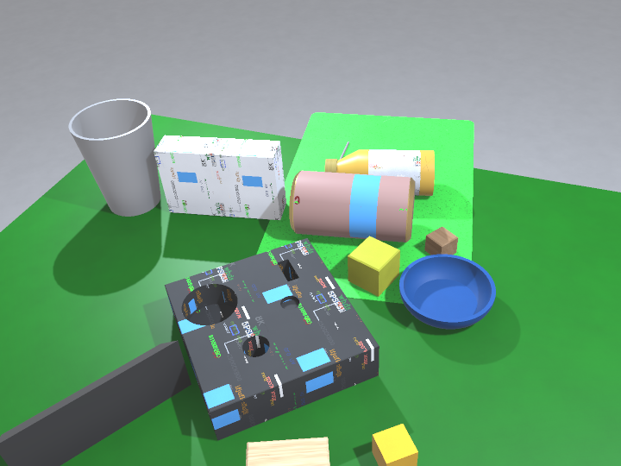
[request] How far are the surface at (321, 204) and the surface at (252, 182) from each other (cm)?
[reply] 8.6 cm.
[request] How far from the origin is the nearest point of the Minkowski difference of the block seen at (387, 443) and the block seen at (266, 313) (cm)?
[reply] 5.9 cm.
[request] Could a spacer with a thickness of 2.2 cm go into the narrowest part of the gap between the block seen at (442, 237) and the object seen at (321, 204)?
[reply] Nope.
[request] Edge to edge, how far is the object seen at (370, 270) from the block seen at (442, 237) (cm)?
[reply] 4.4 cm.
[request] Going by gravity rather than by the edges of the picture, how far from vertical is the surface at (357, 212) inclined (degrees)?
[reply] 28 degrees.
